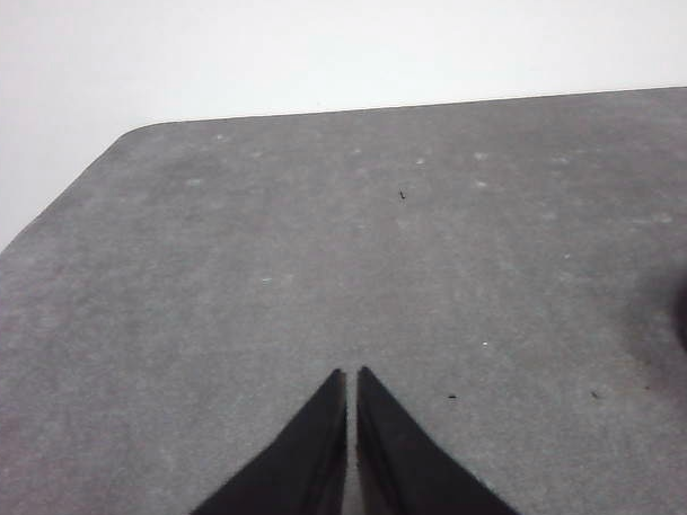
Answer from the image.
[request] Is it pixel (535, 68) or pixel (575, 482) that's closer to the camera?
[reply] pixel (575, 482)
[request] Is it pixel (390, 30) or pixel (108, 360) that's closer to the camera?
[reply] pixel (108, 360)
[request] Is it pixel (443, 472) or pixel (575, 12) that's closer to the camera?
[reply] pixel (443, 472)
